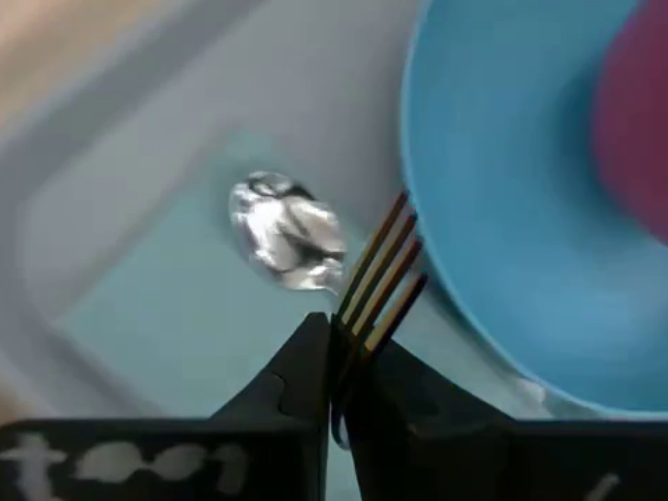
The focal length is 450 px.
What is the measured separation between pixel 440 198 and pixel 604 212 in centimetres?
10.6

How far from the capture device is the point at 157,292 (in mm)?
193

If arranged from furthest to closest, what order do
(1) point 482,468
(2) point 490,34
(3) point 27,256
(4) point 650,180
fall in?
(2) point 490,34
(4) point 650,180
(3) point 27,256
(1) point 482,468

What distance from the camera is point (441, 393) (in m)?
0.07

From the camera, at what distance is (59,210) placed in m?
0.18

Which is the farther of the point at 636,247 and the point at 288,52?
the point at 636,247

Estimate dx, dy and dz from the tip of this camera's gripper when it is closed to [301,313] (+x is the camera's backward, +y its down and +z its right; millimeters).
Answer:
(-101, 10, -17)

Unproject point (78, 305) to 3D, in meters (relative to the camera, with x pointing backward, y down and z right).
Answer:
(-0.181, 0.023, -0.108)

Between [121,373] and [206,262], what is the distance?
6.0 centimetres

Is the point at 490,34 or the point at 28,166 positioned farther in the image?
the point at 490,34

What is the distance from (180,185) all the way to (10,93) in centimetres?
8.1

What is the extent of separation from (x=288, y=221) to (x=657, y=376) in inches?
8.25

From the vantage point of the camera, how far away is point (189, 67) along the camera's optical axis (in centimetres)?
19.7

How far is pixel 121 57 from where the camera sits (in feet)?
0.58

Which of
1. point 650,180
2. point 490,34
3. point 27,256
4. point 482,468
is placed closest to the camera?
point 482,468

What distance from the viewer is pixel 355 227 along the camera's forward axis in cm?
22.1

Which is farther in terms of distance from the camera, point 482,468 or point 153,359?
point 153,359

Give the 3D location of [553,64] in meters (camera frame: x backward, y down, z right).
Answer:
(-0.250, -0.099, 0.116)

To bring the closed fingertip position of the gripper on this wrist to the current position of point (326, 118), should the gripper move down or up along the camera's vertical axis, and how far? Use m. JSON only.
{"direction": "up", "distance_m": 0.084}

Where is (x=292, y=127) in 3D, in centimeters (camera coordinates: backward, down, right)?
(-21.5, -5.9, -2.0)

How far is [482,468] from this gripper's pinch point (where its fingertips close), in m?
0.07

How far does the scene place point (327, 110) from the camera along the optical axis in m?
0.22

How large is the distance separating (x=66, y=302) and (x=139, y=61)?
0.10 m

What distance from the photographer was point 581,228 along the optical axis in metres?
0.25

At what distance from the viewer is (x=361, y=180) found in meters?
0.22

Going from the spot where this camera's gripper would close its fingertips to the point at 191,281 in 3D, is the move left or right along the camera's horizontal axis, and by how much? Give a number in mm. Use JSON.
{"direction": "left", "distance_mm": 65}

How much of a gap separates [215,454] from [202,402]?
177mm
